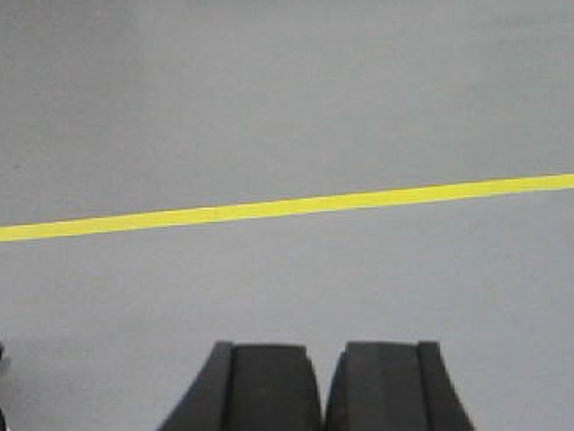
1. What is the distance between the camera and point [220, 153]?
About 1.98 m.
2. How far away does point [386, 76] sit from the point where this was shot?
About 2.24 m.
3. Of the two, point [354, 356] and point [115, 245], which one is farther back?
Point [115, 245].
